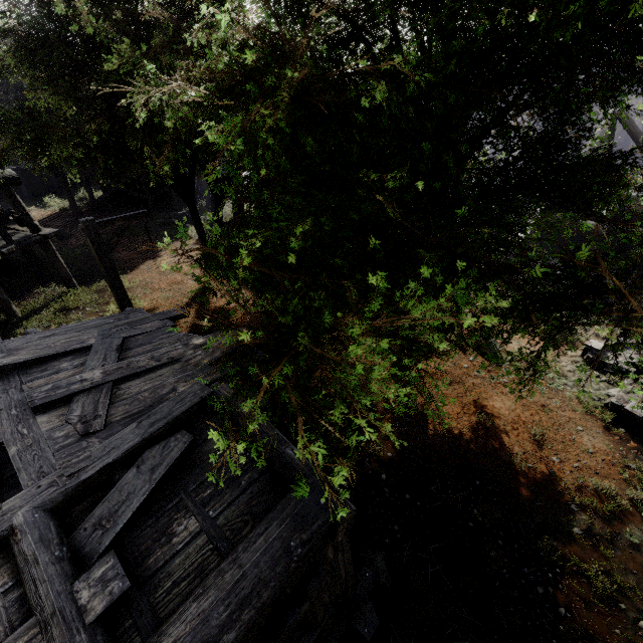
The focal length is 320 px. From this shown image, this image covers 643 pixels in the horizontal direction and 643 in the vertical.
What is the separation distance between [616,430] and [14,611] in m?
11.3

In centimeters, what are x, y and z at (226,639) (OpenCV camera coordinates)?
(-74, 249, 251)

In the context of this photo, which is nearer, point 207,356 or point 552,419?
point 207,356

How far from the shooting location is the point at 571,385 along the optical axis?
9406 millimetres

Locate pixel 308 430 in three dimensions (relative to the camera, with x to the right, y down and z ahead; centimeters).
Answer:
(-32, 280, 826)

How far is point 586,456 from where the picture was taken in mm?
7512

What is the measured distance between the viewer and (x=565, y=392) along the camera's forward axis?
919 cm

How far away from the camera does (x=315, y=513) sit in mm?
3193

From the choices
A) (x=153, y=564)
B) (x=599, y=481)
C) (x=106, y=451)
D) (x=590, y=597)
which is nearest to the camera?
(x=153, y=564)

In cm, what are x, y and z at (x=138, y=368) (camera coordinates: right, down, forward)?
(-307, 78, 539)

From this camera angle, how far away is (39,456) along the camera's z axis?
12.5 feet

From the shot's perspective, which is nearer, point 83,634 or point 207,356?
point 83,634

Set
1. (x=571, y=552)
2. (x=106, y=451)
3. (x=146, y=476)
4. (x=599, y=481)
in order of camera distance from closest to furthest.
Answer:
(x=146, y=476) → (x=106, y=451) → (x=571, y=552) → (x=599, y=481)

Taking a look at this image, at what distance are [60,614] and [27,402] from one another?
315 cm

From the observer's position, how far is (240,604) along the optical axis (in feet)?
8.61

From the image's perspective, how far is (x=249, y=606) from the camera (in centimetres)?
266

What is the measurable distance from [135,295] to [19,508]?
1268 centimetres

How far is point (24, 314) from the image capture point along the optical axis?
13070 mm

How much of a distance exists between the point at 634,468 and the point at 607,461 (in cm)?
51

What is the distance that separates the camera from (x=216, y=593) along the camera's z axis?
8.63 feet

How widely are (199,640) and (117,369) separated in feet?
13.4

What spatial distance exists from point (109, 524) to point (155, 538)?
48 centimetres

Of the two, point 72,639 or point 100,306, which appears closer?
point 72,639
